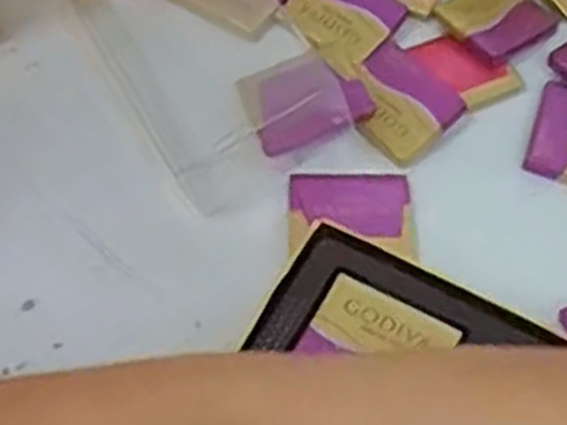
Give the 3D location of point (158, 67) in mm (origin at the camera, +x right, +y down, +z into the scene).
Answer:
(-43, -50, 343)

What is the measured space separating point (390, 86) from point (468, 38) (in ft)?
0.121

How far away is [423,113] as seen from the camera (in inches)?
13.06

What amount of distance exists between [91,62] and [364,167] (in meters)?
0.104

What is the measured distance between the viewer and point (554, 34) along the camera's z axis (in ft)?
1.175

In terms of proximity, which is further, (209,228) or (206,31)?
(206,31)

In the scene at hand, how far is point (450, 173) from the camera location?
324 mm

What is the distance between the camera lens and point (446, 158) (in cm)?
32.7

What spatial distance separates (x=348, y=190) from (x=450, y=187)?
34 millimetres

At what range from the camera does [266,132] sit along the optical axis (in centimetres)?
32.7

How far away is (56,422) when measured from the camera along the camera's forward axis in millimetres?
177

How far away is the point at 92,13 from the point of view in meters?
0.363

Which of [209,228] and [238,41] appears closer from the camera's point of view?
[209,228]

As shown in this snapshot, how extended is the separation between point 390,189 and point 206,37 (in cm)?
8.9

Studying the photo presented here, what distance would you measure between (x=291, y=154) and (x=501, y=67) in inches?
3.38

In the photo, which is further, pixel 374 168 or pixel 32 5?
pixel 32 5

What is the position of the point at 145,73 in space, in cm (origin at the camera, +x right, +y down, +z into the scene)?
(-4.7, -4.8, 34.2)

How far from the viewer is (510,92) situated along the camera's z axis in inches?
13.56

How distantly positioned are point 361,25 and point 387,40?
0.44 inches

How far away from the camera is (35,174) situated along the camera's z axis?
32.2cm

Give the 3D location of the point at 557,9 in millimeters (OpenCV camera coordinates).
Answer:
(104, -77, 364)
